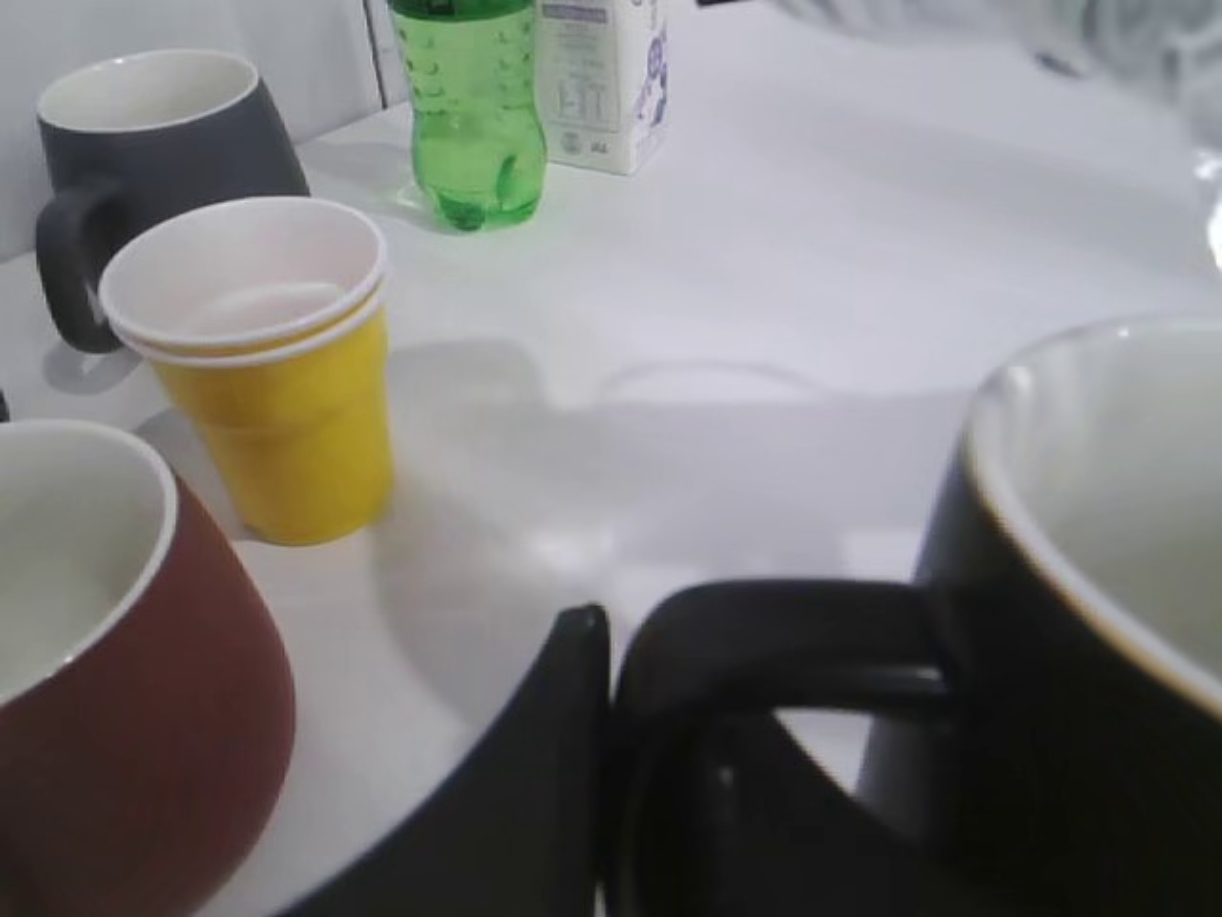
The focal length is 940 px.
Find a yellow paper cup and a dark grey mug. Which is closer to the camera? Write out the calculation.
Yellow paper cup: at (268, 371), depth ≈ 23.0 cm
Dark grey mug: at (142, 163), depth ≈ 32.0 cm
Compare the depths: 23.0 < 32.0
Closer: yellow paper cup
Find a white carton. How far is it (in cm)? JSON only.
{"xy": [602, 77], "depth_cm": 43.8}
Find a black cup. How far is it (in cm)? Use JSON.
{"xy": [1087, 631], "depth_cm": 7.1}
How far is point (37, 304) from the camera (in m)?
0.386
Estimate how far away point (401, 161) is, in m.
0.486
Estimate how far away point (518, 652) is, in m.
0.250
